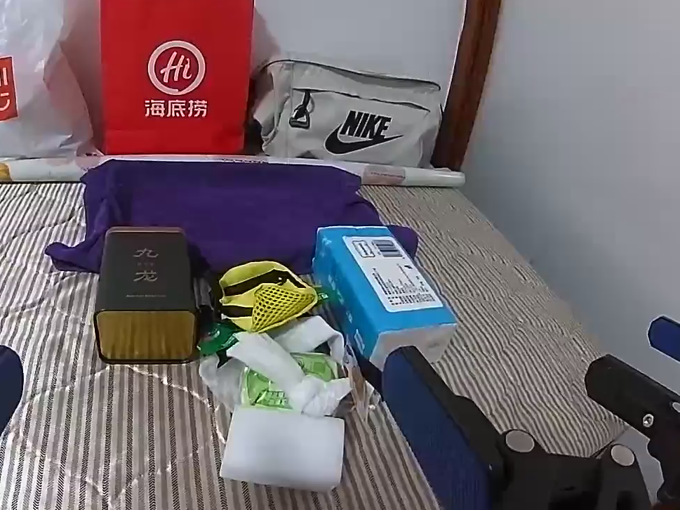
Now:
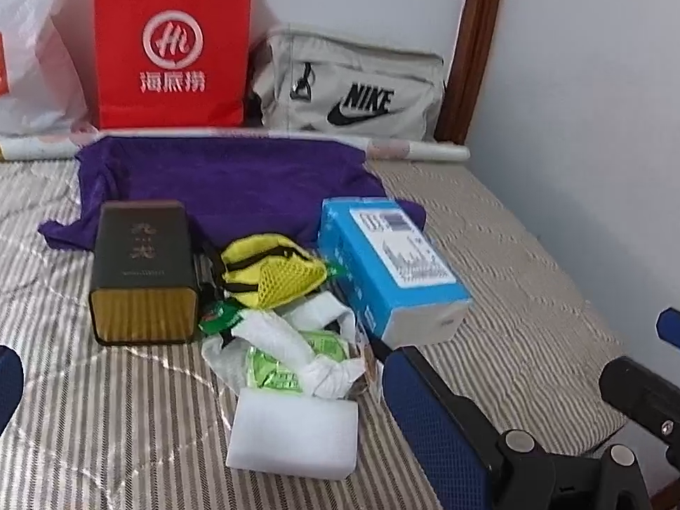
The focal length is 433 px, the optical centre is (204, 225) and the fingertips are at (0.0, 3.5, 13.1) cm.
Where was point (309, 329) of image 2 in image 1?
[300, 351]
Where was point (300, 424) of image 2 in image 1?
[290, 439]
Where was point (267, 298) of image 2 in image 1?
[261, 322]
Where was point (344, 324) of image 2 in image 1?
[333, 346]
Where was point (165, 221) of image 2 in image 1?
[167, 246]
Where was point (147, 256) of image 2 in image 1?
[149, 279]
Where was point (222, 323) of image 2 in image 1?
[219, 344]
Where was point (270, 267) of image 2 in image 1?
[264, 292]
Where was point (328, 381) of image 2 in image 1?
[316, 400]
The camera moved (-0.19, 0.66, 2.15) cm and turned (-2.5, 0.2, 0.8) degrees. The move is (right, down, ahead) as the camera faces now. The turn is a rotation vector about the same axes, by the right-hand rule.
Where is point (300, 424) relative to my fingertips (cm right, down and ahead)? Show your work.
Match in image 1: (290, 439)
Lens distortion: too large to triangulate
Depth by eye ≈ 24.4 cm
Right of the camera ≈ 6.0 cm
Down from the camera ≈ 12.3 cm
Offset = (right, down, depth) − fingertips = (6.0, 12.3, 24.4) − (0.0, 3.5, 13.1) = (6.0, 8.8, 11.3) cm
Would the fingertips close on that exact spot? no
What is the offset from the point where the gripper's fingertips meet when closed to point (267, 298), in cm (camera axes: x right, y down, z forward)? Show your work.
Match in image 1: (261, 322)
Lens distortion: small
With the camera's turn undone = (261, 322) rotated by (2.5, -0.2, -0.8) degrees = (260, 302)
Disparity in x = 260 − 267 = -7 px, too small to triangulate
Depth by eye ≈ 29.2 cm
Right of the camera = (x − centre x) × depth ÷ focal length = (267 − 204) × 29.2 ÷ 433 = 4.2 cm
Down from the camera = (y − centre y) × depth ÷ focal length = (298 − 225) × 29.2 ÷ 433 = 4.9 cm
Offset = (right, down, depth) − fingertips = (4.2, 4.9, 29.2) − (0.0, 3.5, 13.1) = (4.2, 1.4, 16.1) cm
Would the fingertips close on that exact spot? no
